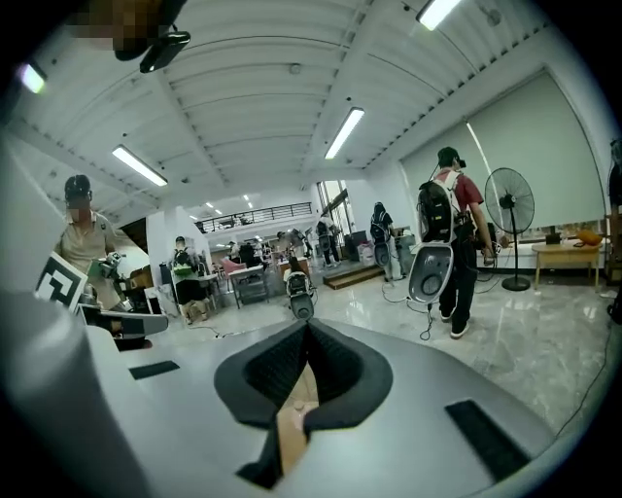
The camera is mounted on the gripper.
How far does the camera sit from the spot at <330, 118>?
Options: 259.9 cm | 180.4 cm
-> 180.4 cm
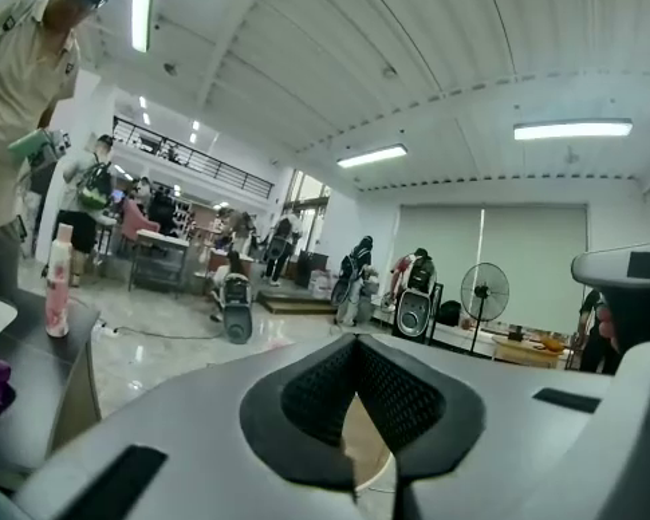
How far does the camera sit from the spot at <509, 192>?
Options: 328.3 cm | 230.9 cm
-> 230.9 cm
